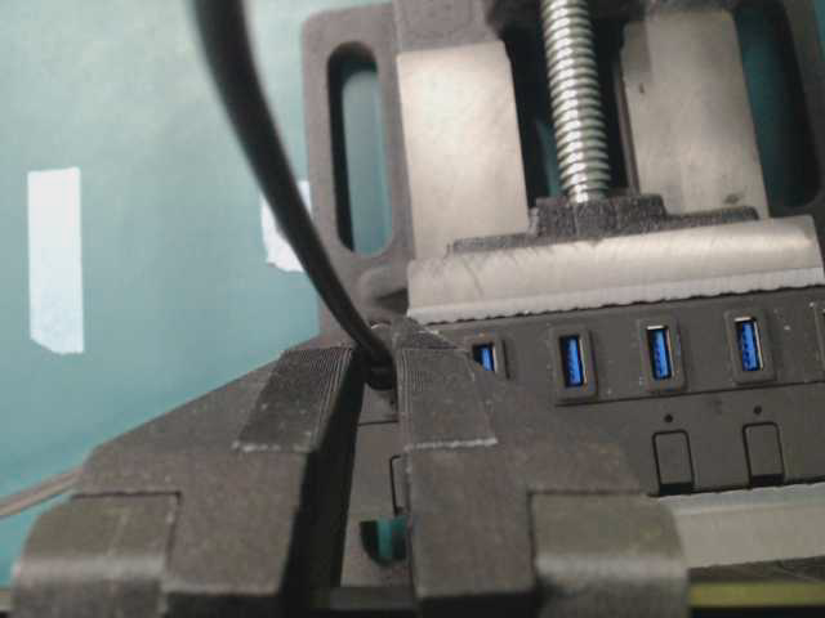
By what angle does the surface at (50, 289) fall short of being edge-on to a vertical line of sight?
90°
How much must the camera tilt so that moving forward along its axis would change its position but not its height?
78°
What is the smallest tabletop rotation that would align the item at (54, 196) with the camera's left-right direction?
86°
